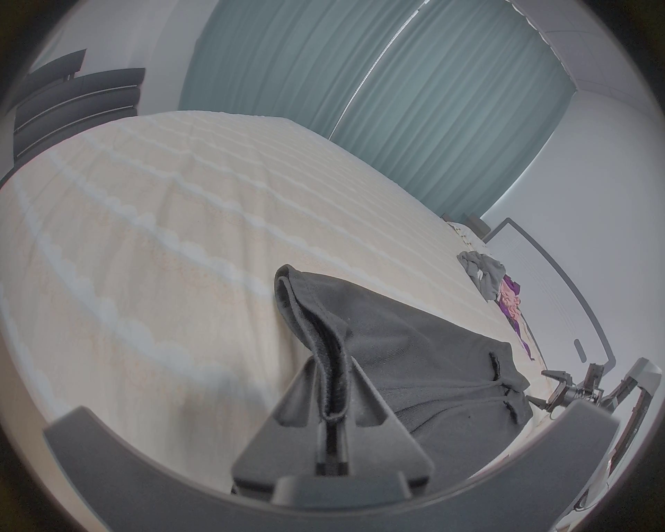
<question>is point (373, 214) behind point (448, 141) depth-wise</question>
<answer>No</answer>
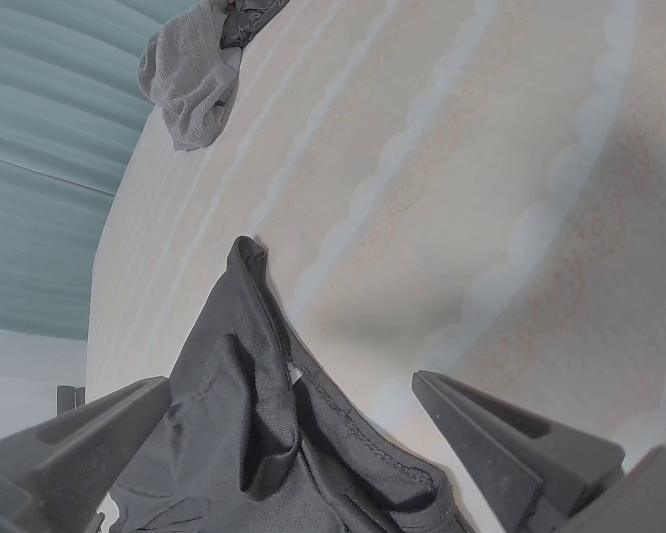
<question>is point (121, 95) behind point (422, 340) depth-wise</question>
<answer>Yes</answer>
